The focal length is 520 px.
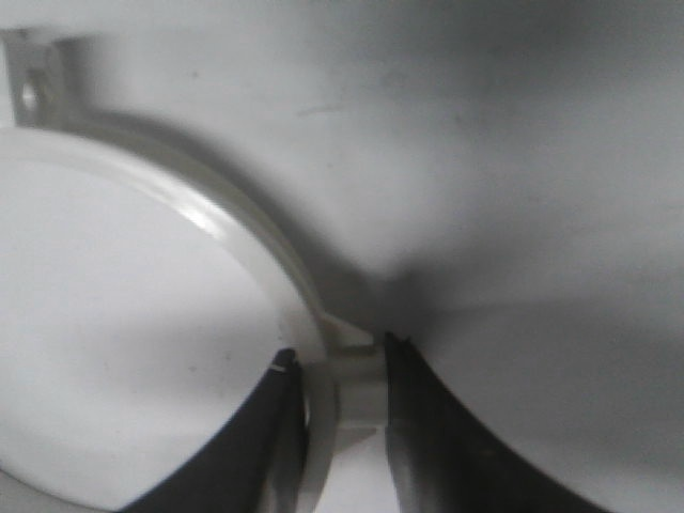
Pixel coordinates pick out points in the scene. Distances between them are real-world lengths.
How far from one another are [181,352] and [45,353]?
3.8 centimetres

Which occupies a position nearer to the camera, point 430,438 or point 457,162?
point 430,438

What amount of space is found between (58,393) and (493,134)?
132 mm

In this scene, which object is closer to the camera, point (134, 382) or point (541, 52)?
point (541, 52)

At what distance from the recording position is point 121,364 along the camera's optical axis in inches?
5.57

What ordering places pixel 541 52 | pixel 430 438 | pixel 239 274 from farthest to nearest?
pixel 239 274, pixel 541 52, pixel 430 438

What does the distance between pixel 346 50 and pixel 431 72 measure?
0.061 ft

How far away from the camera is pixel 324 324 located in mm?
112

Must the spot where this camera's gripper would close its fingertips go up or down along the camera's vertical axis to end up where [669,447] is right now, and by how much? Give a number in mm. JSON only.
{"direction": "down", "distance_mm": 19}

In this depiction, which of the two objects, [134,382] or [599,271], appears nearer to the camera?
[599,271]

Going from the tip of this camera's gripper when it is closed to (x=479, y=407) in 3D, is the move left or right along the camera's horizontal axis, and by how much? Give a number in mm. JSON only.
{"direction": "right", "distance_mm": 33}

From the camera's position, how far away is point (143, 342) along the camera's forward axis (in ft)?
0.456

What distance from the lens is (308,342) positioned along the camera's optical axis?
0.356 feet

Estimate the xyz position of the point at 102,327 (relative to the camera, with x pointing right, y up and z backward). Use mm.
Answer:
(-62, -22, -139)

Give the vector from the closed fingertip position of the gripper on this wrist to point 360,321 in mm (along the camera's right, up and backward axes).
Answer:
(2, 13, -14)

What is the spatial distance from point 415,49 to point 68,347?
116mm

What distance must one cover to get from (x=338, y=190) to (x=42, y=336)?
0.292 feet

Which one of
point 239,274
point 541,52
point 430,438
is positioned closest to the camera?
point 430,438

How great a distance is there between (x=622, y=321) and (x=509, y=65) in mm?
65

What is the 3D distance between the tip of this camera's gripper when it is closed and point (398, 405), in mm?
19

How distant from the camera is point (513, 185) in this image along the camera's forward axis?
118mm

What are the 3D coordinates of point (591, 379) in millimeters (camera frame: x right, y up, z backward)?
(62, -33, -130)

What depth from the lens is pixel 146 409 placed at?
145mm

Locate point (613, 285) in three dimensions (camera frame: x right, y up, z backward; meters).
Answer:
(0.064, -0.010, -0.123)

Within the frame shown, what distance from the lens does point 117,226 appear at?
0.130m

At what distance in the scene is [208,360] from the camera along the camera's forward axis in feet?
0.455

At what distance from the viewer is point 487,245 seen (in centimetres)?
12.3
